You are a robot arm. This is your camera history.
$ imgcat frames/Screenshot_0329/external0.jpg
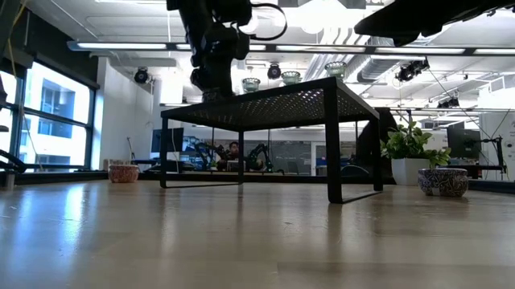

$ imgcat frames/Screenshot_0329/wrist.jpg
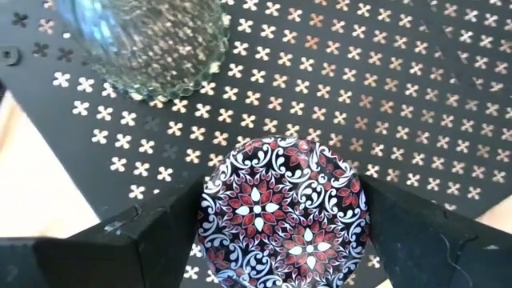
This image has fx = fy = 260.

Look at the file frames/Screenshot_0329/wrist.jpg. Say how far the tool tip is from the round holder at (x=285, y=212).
~0.020m
